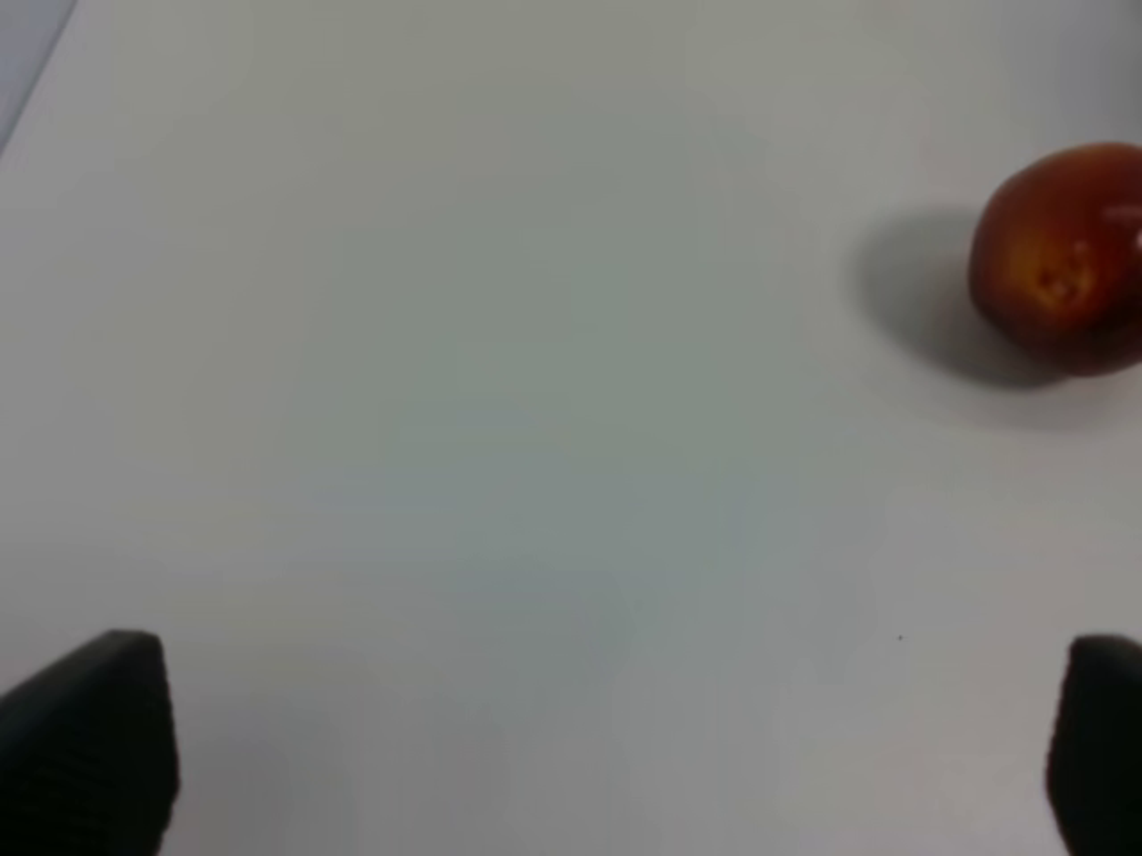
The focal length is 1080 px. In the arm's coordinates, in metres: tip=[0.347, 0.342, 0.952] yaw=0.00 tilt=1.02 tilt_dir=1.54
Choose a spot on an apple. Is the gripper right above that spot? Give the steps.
Apple: pixel (1057, 248)
Spot straight below the gripper: below the image
Gap right in the image ≈ 0.158 m
Gap up in the image ≈ 0.203 m
Image right, in the arm's axes = (cos(yaw), sin(yaw)) = (cos(0.00), sin(0.00)) = (1.000, 0.000)
Image up, in the arm's axes = (-sin(yaw), cos(yaw)) = (0.000, 1.000)
Move = gap right * image right + gap up * image up = 0.158 * (1.000, 0.000) + 0.203 * (0.000, 1.000) = (0.158, 0.203) m
New position = tip + move = (0.347, 0.342) + (0.158, 0.203) = (0.505, 0.545) m
Distance to move = sqrt(0.158^2 + 0.203^2) = 0.257 m
Lined up (within 0.02 m)? 0.257 >= 0.02, so no
